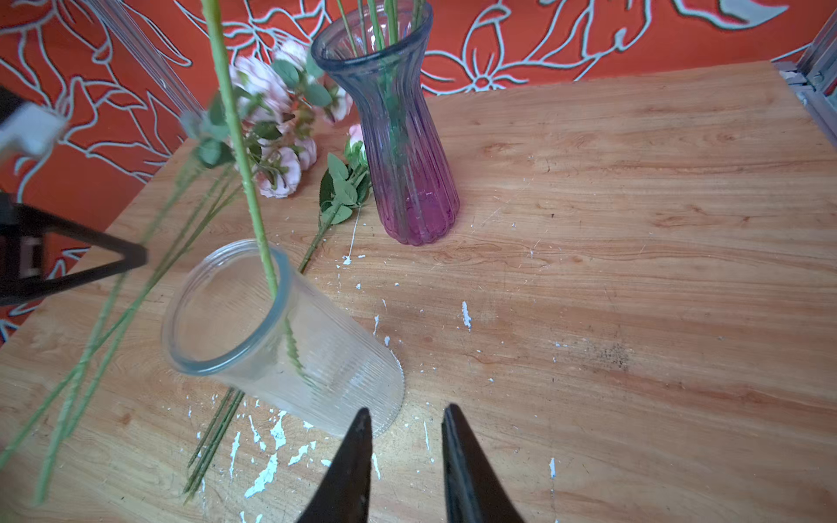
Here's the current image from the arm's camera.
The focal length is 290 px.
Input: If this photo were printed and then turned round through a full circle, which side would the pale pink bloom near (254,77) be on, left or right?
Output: Left
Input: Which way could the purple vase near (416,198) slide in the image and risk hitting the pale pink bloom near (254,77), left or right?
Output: Left
